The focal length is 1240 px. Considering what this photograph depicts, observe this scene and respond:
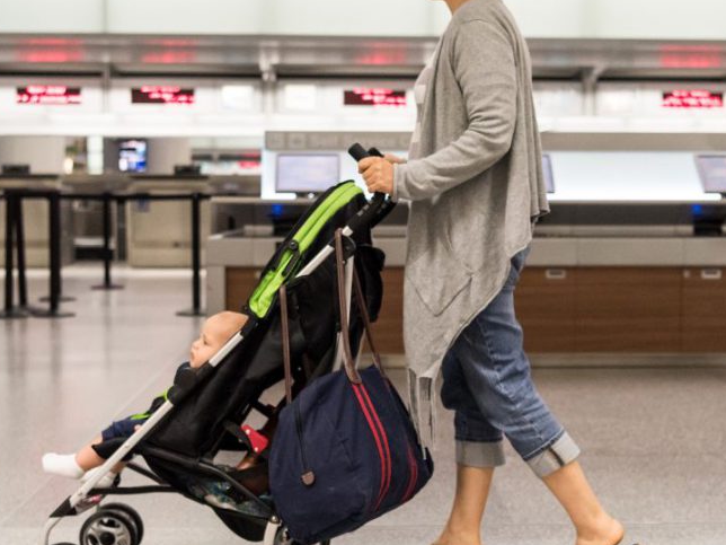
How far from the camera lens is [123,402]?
17.7 feet

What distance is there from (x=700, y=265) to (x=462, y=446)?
13.3ft

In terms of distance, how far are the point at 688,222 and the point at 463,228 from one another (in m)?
4.34

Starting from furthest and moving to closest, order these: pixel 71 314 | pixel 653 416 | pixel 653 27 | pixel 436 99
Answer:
pixel 653 27 → pixel 71 314 → pixel 653 416 → pixel 436 99

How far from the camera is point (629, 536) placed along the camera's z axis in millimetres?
3211

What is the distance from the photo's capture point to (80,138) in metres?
17.3

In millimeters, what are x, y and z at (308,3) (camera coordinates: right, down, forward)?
(-594, -2911, 13480)

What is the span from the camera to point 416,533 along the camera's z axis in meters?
3.27

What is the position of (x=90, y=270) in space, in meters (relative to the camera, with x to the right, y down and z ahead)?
(-3.39, -0.03, 15.38)

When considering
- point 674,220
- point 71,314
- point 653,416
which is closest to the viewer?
point 653,416

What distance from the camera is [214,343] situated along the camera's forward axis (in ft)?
9.14

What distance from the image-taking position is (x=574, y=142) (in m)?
6.96

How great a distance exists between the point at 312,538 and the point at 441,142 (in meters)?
0.88

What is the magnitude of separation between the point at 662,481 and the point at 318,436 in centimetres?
174

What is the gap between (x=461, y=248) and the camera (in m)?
2.59

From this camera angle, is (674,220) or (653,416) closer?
(653,416)

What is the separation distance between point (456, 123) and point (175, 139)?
15.1m

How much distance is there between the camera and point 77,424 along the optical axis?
4.85 metres

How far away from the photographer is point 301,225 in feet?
8.84

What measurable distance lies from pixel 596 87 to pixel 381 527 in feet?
43.0

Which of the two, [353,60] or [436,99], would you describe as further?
[353,60]

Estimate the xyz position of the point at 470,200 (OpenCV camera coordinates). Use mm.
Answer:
(227, -152, 2617)

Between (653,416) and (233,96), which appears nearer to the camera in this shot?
(653,416)
